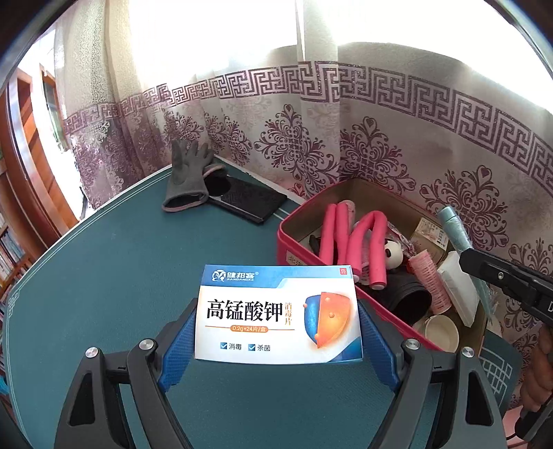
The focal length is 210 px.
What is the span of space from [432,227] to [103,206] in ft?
2.176

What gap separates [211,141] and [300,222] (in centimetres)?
39.1

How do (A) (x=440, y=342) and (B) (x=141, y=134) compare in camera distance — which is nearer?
(A) (x=440, y=342)

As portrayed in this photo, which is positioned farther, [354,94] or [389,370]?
[354,94]

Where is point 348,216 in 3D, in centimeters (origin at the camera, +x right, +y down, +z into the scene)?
(8.4, -3.2, 24.9)

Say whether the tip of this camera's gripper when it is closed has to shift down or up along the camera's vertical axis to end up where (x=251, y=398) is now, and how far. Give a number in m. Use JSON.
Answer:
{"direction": "down", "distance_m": 0.109}

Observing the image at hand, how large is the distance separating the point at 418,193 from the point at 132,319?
0.413 metres

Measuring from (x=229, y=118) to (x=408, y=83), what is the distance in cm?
31.7

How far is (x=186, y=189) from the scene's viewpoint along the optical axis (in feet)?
1.127

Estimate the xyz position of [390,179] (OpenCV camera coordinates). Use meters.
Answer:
(0.154, -0.089, 0.259)

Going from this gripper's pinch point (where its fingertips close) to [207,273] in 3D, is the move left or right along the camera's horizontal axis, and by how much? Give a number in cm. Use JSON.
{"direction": "left", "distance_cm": 4.0}

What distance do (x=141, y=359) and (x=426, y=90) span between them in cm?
31.0

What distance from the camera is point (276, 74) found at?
26.4 cm

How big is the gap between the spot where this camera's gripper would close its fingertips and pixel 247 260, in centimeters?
14.5

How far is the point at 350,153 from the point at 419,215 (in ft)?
0.446

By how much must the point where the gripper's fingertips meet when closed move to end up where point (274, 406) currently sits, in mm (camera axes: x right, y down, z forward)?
(-4, 114, 22)

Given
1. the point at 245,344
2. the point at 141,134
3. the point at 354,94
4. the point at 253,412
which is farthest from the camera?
the point at 141,134

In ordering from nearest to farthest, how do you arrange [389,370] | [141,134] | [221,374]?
[389,370] → [221,374] → [141,134]

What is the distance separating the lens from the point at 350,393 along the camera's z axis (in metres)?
0.155

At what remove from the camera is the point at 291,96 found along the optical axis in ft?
0.921

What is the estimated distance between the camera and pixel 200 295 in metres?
0.104

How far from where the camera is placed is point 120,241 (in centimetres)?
30.2

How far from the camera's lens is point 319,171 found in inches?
10.61

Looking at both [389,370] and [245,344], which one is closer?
[389,370]

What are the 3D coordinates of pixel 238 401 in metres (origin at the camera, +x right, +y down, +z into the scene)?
(-0.038, 0.148, 0.156)

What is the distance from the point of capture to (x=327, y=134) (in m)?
0.222

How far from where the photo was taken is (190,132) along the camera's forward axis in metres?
0.516
